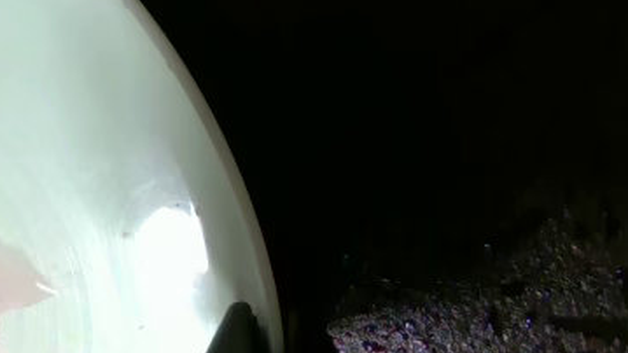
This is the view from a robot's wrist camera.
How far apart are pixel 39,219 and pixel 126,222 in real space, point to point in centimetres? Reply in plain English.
approx 1.8 cm
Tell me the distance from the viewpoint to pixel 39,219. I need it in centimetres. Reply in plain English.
10.6 cm.
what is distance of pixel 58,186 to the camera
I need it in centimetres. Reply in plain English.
Pixel 58,186 sits about 10.3 cm away.
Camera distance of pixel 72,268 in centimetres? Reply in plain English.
About 10.9 cm from the camera.
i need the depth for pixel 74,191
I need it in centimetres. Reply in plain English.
Roughly 10.3 cm from the viewpoint.
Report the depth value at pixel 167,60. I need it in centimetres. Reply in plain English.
Somewhere near 9.5 cm.
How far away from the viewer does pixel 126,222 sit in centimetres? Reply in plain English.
It's roughly 10.4 cm from the lens.
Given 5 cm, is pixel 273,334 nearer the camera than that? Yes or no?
No.
